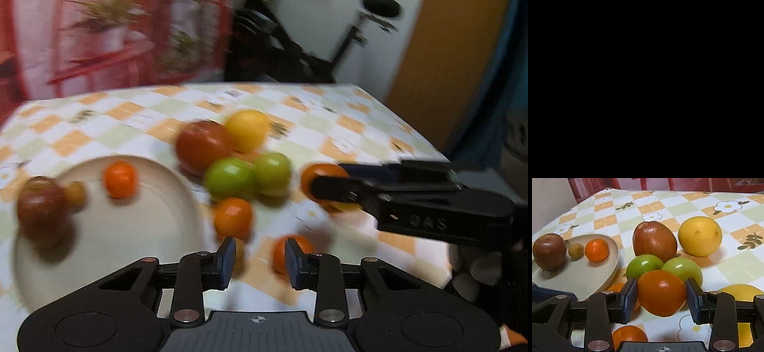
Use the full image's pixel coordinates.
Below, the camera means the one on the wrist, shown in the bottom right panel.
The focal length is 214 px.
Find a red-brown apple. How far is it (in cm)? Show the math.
Position in the image: (654, 240)
Edges: (632, 235), (677, 245)
Apparent size = sqrt((677 - 632)**2 + (245 - 235)**2) = 46 px
Actual size ~ 6.4 cm
Distance from the camera = focal length * actual size / apparent size = 214 * 6.4 / 46 = 29.8 cm
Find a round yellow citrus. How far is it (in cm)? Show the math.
Position in the image: (699, 235)
Edges: (681, 247), (718, 225)
Apparent size = sqrt((718 - 681)**2 + (247 - 225)**2) = 43 px
Actual size ~ 5.7 cm
Distance from the camera = focal length * actual size / apparent size = 214 * 5.7 / 43 = 28.4 cm
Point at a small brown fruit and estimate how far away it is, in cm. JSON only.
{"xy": [575, 250], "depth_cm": 35.1}
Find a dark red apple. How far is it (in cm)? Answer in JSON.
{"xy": [548, 252], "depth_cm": 31.4}
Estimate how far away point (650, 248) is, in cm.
27.4
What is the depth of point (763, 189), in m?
1.087
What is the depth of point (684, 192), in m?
0.534
